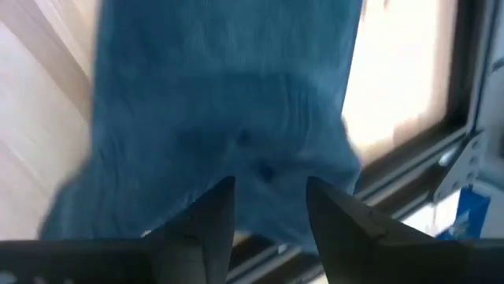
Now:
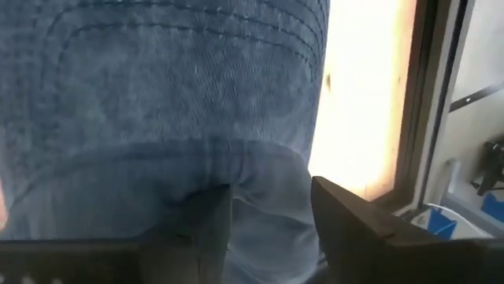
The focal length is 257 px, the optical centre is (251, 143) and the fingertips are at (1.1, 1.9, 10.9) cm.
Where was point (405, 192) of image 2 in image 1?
[458, 117]
